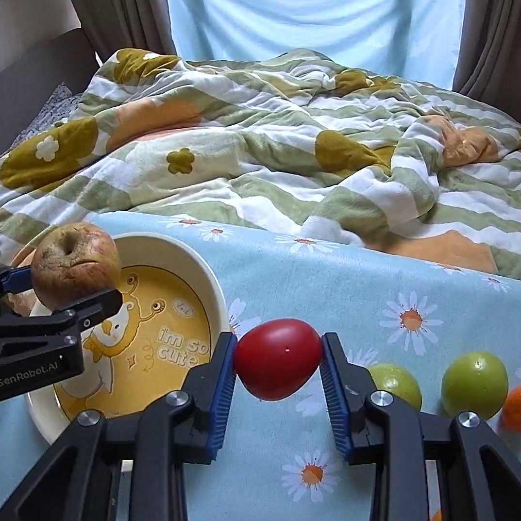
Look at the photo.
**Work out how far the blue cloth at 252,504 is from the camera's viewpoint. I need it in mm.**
155 millimetres, roughly.

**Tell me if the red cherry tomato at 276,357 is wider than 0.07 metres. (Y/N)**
N.

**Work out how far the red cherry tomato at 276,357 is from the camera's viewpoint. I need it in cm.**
I'd say 10.1 centimetres.

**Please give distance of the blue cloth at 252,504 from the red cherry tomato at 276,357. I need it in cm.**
Roughly 14.1 centimetres.

